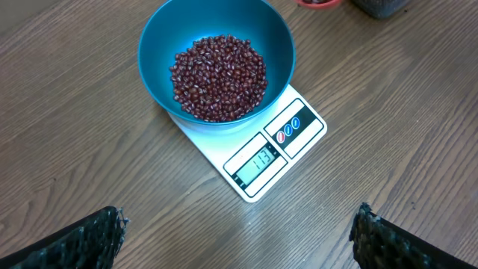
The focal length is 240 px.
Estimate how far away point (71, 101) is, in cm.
34.2
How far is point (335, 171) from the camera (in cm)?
33.0
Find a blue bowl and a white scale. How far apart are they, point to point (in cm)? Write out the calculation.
Blue bowl: at (187, 21), depth ≈ 30.0 cm
White scale: at (252, 149), depth ≈ 31.2 cm
Gap across the image ≈ 17.9 cm
Depth gap = 31.2 - 30.0 = 1.2 cm
Total distance = √(gap across the image² + depth gap²) = √(17.9² + 1.2²) = 17.9 cm
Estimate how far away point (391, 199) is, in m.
0.323
